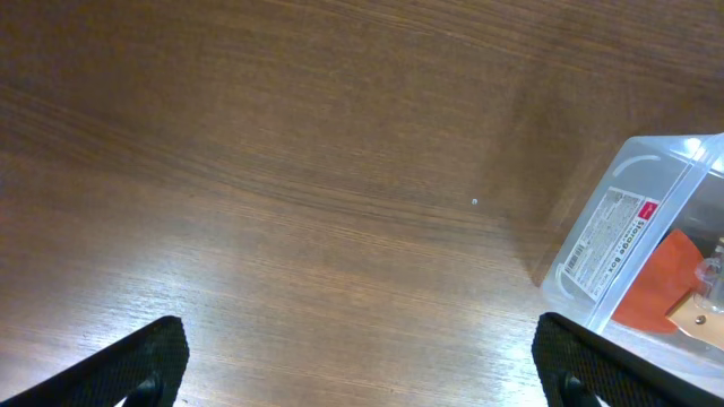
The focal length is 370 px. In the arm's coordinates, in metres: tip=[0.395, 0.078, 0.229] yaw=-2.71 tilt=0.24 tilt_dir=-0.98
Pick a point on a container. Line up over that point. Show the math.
Container: pixel (657, 196)
Spot straight below the gripper: (372, 184)
Offset right in the image ~ 0.192 m
Offset up in the image ~ 0.007 m (measured parallel to the ground, though from here the point appears below the landing spot)
Image right, in the arm's axes = (cos(yaw), sin(yaw)) = (cos(-2.71), sin(-2.71)) = (-0.908, -0.418)
Image up, in the arm's axes = (-sin(yaw), cos(yaw)) = (0.418, -0.908)
Move = offset right * image right + offset up * image up = 0.192 * (-0.908, -0.418) + 0.007 * (0.418, -0.908) = (-0.171, -0.087) m
New position = tip + move = (0.395, 0.078) + (-0.171, -0.087) = (0.224, -0.009) m
Length of the move = sqrt((-0.171)**2 + (-0.087)**2) = 0.192 m
Lined up before the move (within 0.02 m)? 0.192 >= 0.02, so no
